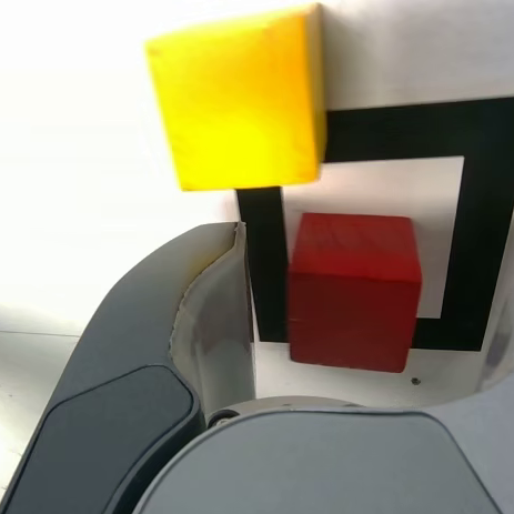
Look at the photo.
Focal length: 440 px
I need the width of the red cube located at [355, 266]. In centimetres, please. Return JSON.
Answer: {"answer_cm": 4.0}
What's the camera depth reading for the red cube located at [355, 266] (centimetres)? Return JSON.
Answer: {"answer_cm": 13.8}
The yellow cube located at [237, 82] — depth (centimetres)? Return JSON.
Answer: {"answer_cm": 10.4}
So how far is the red cube located at [355, 266] from the yellow cube located at [237, 82] (centimetres)? Return JSON.
Answer: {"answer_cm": 6.7}
